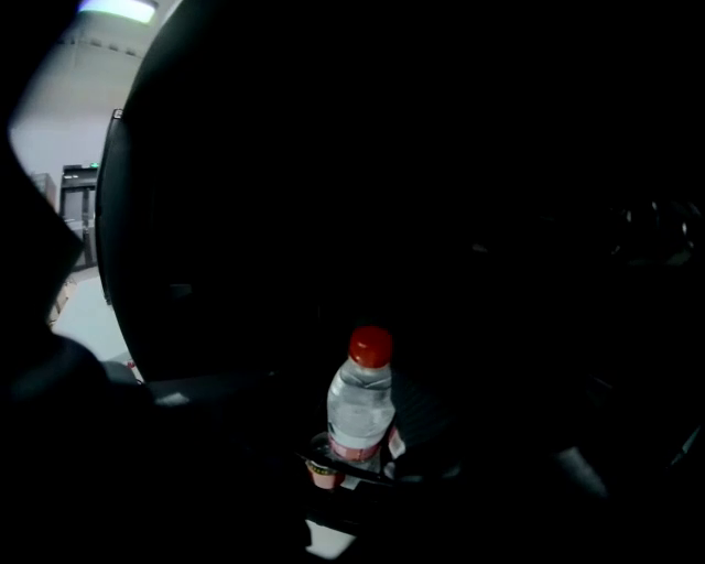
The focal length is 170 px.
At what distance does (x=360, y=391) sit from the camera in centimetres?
10.9

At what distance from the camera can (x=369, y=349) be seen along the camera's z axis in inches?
4.13

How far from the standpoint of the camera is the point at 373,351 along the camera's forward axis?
0.104 m

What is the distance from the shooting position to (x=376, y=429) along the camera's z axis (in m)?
0.108

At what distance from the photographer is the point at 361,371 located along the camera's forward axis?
0.110 metres

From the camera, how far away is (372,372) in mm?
110

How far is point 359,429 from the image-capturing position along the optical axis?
108 mm

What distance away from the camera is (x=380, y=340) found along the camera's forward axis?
0.357 ft

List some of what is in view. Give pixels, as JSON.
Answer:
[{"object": "water bottle", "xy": [361, 409]}]
